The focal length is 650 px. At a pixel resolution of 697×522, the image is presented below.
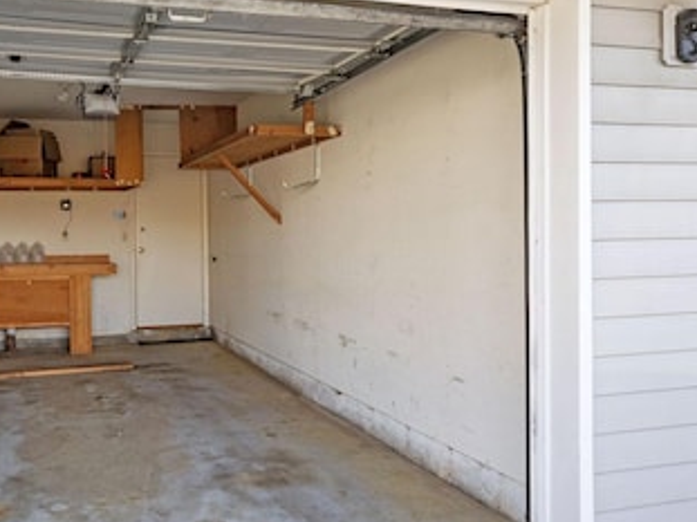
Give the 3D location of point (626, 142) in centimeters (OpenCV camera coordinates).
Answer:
(91, -41, 240)

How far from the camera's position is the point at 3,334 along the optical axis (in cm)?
706

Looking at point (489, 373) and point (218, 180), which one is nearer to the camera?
point (489, 373)

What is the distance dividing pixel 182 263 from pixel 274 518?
5.68 meters

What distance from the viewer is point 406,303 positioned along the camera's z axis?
4.05m

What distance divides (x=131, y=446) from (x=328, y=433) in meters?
1.34

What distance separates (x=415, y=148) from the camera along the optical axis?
3.91 meters

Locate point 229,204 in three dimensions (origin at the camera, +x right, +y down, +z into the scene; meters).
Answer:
(-1.42, -0.66, 7.42)

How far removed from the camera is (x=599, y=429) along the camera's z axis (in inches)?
93.3

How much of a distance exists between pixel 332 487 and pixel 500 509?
841 mm

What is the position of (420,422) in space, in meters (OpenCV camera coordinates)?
(0.38, 0.95, 3.96)

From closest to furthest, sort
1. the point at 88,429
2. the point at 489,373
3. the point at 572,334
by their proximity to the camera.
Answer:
1. the point at 572,334
2. the point at 489,373
3. the point at 88,429

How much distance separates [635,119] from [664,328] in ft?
2.38

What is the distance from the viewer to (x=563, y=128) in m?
2.34

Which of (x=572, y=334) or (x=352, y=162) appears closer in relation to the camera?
(x=572, y=334)

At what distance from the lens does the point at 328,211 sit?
16.4 feet

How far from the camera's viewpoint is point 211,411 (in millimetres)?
4982

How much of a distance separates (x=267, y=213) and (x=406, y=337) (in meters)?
2.52

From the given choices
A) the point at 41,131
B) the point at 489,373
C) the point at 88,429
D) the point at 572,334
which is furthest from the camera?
the point at 41,131

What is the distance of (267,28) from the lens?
322cm

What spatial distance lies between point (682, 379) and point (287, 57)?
255 cm

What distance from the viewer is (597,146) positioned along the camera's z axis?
235 cm

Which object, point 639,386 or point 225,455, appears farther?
point 225,455
